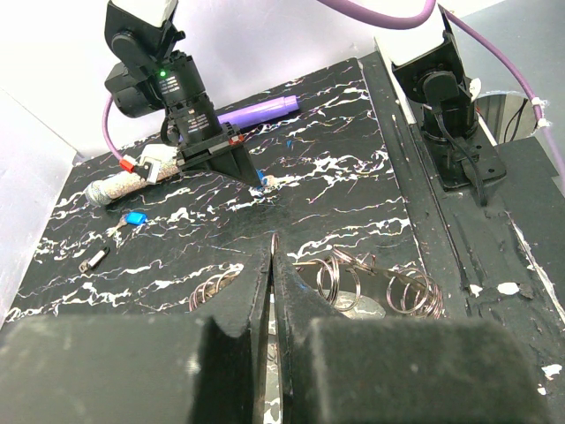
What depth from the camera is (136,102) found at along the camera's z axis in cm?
44.9

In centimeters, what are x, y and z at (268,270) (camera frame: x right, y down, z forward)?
(-0.3, 2.0, 12.2)

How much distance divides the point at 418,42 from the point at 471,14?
34.9 centimetres

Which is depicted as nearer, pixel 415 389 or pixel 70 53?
pixel 415 389

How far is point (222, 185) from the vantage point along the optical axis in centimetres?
58.4

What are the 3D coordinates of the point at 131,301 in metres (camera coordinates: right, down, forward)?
(-0.219, 0.131, 0.519)

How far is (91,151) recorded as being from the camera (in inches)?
34.01

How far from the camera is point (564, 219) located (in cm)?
35.0

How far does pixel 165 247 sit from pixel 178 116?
223 mm

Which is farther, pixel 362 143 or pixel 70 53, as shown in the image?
pixel 70 53

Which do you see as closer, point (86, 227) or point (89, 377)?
point (89, 377)

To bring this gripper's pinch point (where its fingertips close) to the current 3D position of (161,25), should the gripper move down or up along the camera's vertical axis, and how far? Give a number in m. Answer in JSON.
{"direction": "up", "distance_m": 0.213}

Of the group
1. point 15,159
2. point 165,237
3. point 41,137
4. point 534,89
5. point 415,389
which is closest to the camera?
point 415,389

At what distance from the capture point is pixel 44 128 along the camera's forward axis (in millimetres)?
795

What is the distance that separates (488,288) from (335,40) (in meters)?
0.503

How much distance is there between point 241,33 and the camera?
62.0cm

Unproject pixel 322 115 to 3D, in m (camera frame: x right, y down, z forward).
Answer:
(0.079, -0.169, 0.586)

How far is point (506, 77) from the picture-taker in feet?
1.580

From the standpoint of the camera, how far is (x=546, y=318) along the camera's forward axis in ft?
1.027

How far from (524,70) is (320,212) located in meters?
0.348

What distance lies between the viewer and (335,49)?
2.132 ft

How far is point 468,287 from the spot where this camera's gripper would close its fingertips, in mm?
293

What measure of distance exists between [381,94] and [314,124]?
122mm

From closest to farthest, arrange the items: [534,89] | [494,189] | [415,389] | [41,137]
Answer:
[415,389], [494,189], [534,89], [41,137]

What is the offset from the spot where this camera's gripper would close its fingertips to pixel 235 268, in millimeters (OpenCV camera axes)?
(-54, 56, 328)

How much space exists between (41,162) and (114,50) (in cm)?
53.4

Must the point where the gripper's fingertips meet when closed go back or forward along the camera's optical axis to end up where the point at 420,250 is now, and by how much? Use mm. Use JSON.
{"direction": "forward", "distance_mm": 246}
